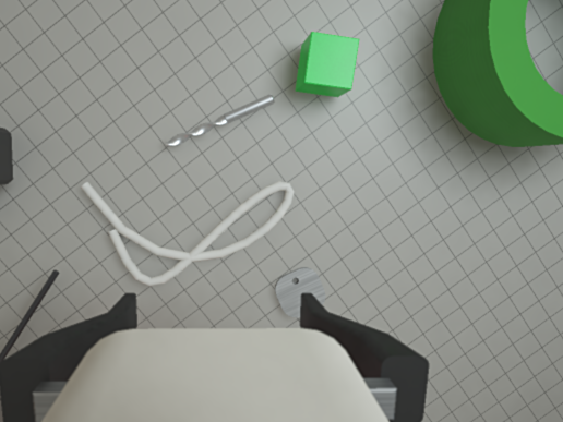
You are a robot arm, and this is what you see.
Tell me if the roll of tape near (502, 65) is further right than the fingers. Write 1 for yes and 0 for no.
1

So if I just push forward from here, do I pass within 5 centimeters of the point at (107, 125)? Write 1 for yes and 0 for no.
0

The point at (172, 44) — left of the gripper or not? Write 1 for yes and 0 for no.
1

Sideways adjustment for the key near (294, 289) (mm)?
That's 42 millimeters to the right.

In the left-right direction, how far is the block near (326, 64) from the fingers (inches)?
About 2.1 inches to the right, I think.

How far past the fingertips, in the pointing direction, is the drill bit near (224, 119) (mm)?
76 millimeters ahead.

